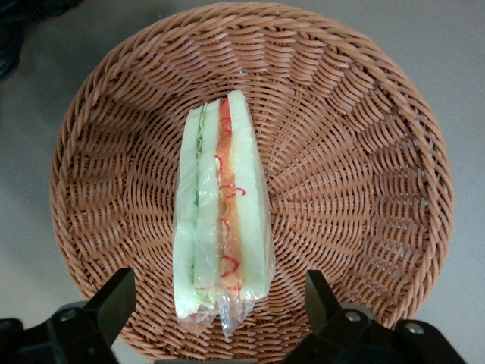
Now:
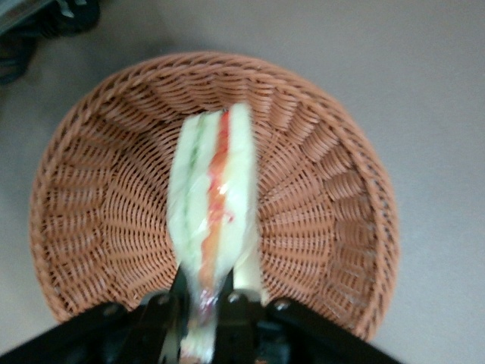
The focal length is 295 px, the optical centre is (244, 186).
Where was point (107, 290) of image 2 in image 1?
[144, 281]
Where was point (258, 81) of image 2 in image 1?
[278, 29]
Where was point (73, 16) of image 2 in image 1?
out of view
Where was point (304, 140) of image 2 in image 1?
[332, 91]
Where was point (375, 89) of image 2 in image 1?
[402, 24]
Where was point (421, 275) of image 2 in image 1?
[469, 219]
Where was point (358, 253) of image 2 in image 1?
[404, 205]
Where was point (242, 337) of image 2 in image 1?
on the gripper
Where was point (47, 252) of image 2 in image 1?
[77, 249]
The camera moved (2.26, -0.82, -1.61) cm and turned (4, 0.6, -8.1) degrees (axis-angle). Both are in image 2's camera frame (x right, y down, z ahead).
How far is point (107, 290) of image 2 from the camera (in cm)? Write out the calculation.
Match in image 1: (144, 281)
Lens distortion: small
Without the rotation = (144, 281) rotated by (-4, -0.6, 8.1) degrees = (124, 289)
Parallax in x = 124 − 107 = 17 px
Pixels from centre = 124 − 244 = -120 px
Depth = (focal length × move right − pixels from centre × move ahead) ÷ parallax = (295 × 2.26 − (-120) × (-1.61)) ÷ 17 = (666.7 − 193.2) ÷ 17 = 473.5 ÷ 17 = 27.9 cm
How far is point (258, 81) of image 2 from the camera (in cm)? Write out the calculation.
Match in image 1: (278, 29)
Lens distortion: small
Without the rotation = (278, 29) rotated by (-4, -0.6, 8.1) degrees = (293, 60)
Parallax in x = 293 − 258 = 35 px
Pixels from centre = 293 − 244 = 49 px
Depth = (focal length × move right − pixels from centre × move ahead) ÷ parallax = (295 × 2.26 − 49 × (-1.61)) ÷ 35 = (666.7 − (-78.89)) ÷ 35 = 745.59 ÷ 35 = 21.3 cm
